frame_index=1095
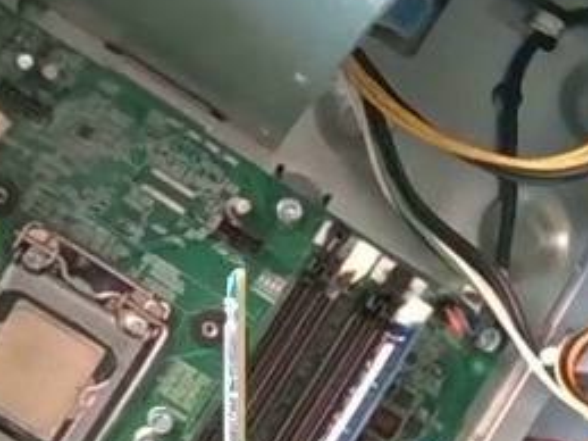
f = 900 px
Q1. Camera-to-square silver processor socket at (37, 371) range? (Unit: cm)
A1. 25.5

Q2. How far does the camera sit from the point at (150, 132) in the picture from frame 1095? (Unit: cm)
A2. 27.5

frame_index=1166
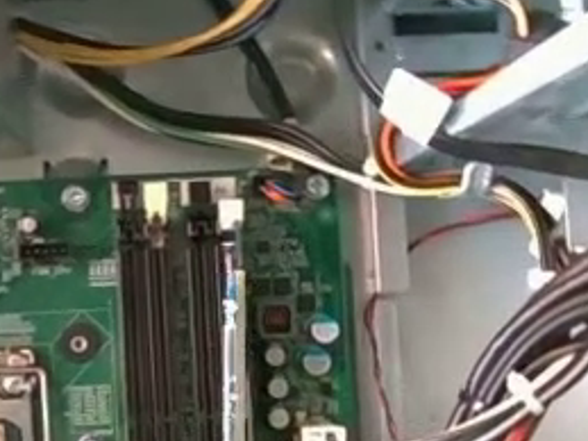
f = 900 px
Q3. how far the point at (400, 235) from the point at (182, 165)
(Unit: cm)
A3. 7.1

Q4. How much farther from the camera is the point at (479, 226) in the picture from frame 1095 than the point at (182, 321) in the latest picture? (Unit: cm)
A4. 4.1

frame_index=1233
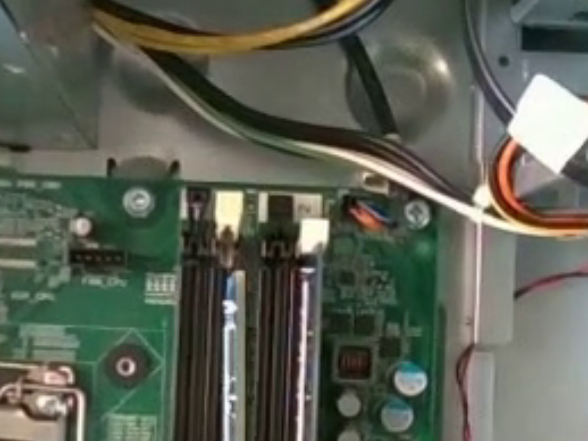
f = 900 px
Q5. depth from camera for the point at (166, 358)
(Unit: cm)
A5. 23.3

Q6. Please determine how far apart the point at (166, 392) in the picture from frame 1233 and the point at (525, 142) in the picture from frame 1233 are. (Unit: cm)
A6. 10.9

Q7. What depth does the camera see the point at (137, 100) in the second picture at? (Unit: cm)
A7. 26.4

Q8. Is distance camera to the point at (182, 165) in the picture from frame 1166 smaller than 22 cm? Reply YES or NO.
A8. NO.

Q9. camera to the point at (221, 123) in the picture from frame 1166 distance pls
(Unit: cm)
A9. 27.2

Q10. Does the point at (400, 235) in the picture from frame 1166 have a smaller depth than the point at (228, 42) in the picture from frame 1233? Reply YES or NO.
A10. NO.

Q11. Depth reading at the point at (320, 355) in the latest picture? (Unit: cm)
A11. 23.2

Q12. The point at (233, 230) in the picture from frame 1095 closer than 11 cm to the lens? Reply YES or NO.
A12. NO.

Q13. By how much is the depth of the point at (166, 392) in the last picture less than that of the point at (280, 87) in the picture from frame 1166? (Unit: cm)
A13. 5.4

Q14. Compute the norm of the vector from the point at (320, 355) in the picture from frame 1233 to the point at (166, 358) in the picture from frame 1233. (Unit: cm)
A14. 4.0

